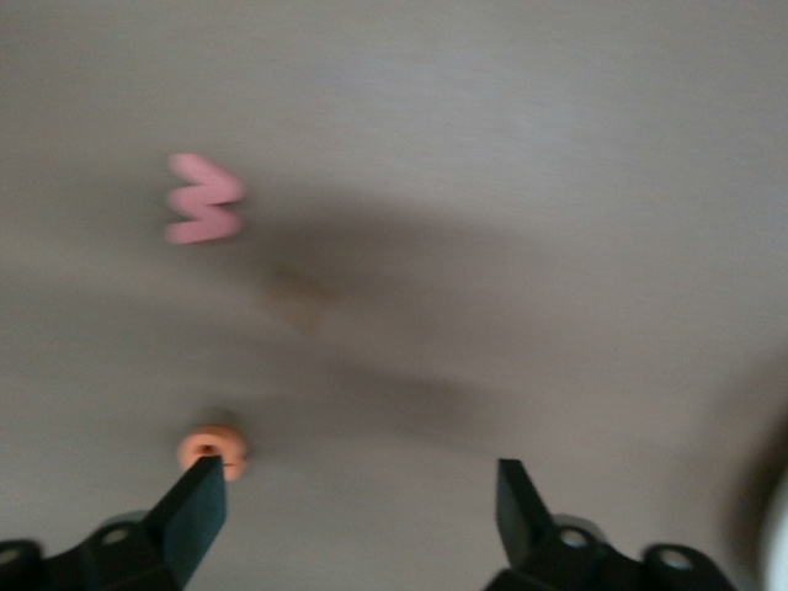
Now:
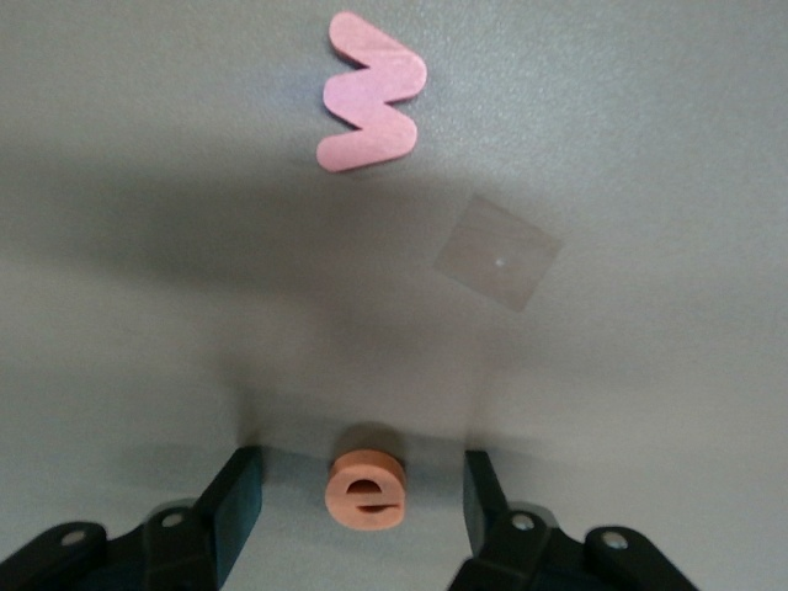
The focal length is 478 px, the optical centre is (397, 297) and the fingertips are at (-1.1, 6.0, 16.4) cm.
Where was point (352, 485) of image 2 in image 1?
[195, 448]
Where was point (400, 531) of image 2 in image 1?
[241, 484]
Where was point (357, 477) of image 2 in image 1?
[199, 441]
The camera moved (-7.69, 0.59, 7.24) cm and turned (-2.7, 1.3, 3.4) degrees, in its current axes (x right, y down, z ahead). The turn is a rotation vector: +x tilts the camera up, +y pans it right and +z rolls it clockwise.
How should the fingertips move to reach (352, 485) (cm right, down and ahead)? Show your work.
In image 1: (195, 448)
Lens distortion: small
Corrected for the turn = (195, 448) rotated by (2.7, -1.3, -3.4) degrees = (194, 437)
Disparity in x = 194 - 352 = -158 px
Pixels from centre = 194 - 397 = -203 px
Depth = (focal length × move right - pixels from centre × move ahead) / disparity = (478 × (-7.69) - (-203) × 7.24) / (-158) = (-3675.82 - (-1469.72)) / (-158) = -2206.1 / (-158) = 14.0 cm
Right of the camera = (x - centre x) × depth / focal length = (352 - 397) × 14.0 / 478 = -1.3 cm
Down from the camera = (y - centre y) × depth / focal length = (485 - 297) × 14.0 / 478 = 5.5 cm
Offset = (right, down, depth) - fingertips = (-1.3, 5.5, 14.0) - (-1.1, 6.0, 16.4) = (-0.2, -0.5, -2.4) cm
If I closed now, would that point be between the fingertips? yes
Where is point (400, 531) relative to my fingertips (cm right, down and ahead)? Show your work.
In image 1: (241, 484)
Lens distortion: small
Corrected for the turn = (241, 484) rotated by (2.7, -1.3, -3.4) degrees = (242, 469)
Disparity in x = 242 - 400 = -158 px
Pixels from centre = 242 - 397 = -155 px
Depth = (focal length × move right - pixels from centre × move ahead) / disparity = (478 × (-7.69) - (-155) × 7.24) / (-158) = (-3675.82 - (-1122.2)) / (-158) = -2553.62 / (-158) = 16.2 cm
Right of the camera = (x - centre x) × depth / focal length = (400 - 397) × 16.2 / 478 = 0.1 cm
Down from the camera = (y - centre y) × depth / focal length = (531 - 297) × 16.2 / 478 = 7.9 cm
Offset = (right, down, depth) - fingertips = (0.1, 7.9, 16.2) - (-1.1, 6.0, 16.4) = (1.2, 1.9, -0.2) cm
If I closed now, would that point be between the fingertips? no
